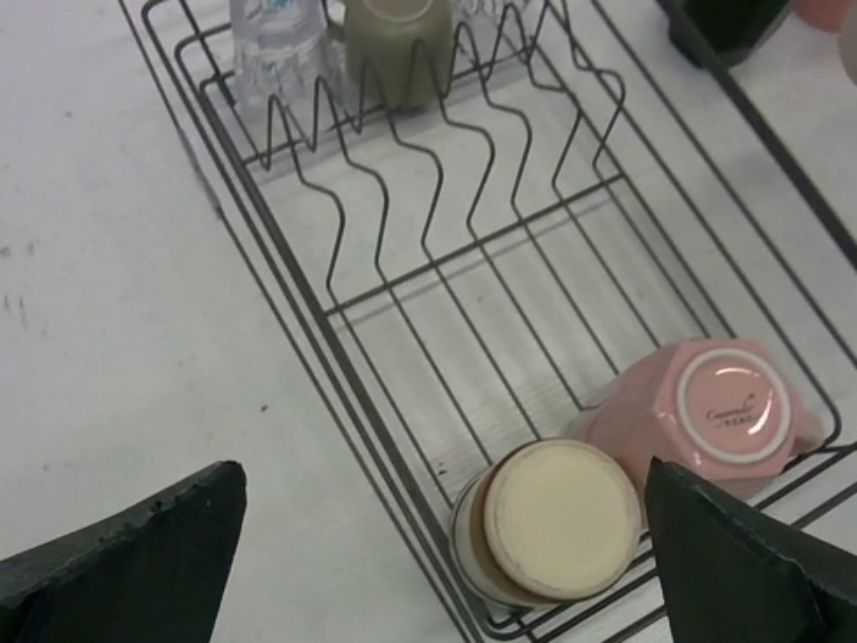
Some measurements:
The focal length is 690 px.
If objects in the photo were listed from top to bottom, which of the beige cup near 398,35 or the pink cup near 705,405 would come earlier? the beige cup
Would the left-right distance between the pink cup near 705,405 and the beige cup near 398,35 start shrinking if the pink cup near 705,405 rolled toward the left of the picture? yes
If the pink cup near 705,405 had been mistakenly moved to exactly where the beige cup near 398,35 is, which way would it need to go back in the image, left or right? right
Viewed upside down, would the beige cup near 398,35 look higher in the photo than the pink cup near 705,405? no
